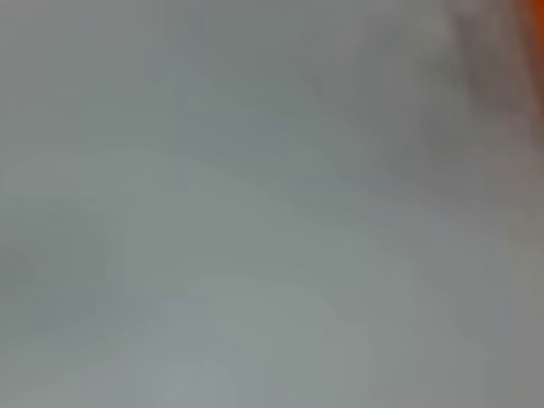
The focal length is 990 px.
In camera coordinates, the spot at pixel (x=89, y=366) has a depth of 38.1 cm.
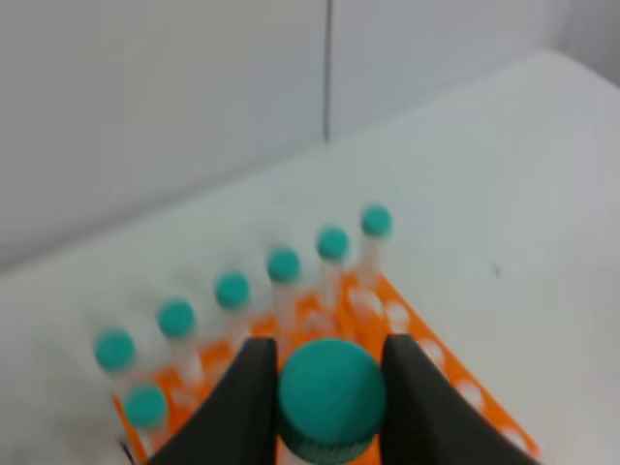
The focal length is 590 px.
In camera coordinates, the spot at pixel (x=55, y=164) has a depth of 45.6 cm.
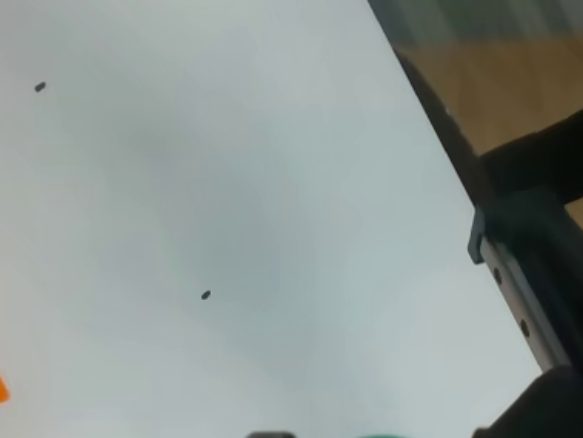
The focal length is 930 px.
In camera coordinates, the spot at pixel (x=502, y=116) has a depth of 242.8 cm.
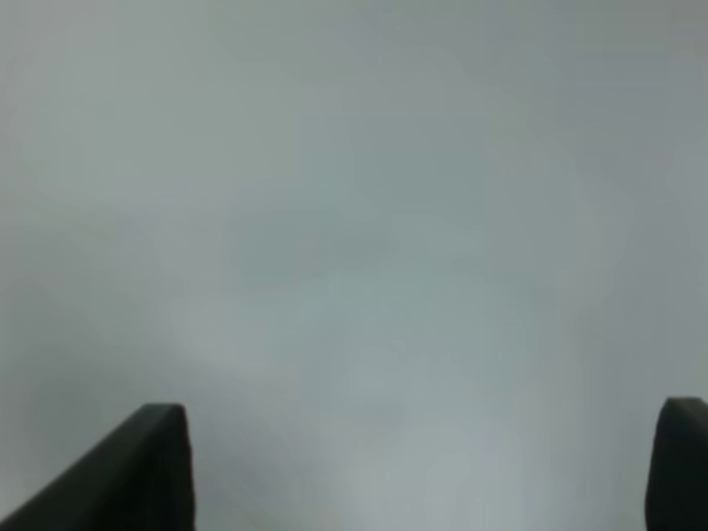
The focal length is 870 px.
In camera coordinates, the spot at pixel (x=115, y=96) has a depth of 28.0 cm.
